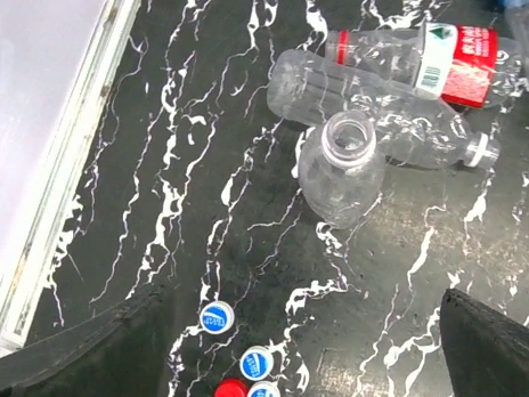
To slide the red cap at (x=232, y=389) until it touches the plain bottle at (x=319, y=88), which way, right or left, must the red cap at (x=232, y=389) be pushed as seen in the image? right
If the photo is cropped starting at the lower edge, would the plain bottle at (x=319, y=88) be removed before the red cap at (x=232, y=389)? no
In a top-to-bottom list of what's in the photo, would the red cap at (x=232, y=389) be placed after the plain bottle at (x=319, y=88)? yes
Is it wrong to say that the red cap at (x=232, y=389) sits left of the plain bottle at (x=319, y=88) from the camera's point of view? no
